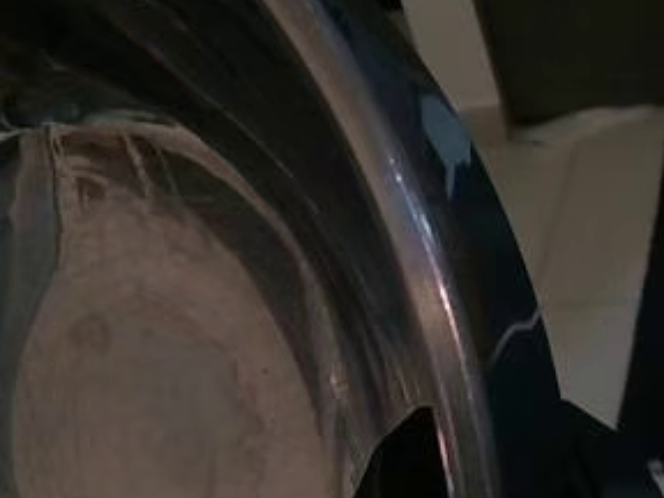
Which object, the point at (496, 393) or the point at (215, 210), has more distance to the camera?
the point at (215, 210)
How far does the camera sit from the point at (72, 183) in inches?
approx. 5.3 in
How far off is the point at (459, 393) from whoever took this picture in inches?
approx. 2.7 in
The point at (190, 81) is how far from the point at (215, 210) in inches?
approx. 0.6 in
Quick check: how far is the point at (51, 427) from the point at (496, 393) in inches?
approx. 3.4 in
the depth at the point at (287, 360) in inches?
approx. 4.6 in
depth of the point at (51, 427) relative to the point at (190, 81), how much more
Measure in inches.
approx. 0.8 in
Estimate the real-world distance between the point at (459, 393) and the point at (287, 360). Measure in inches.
approx. 2.0 in
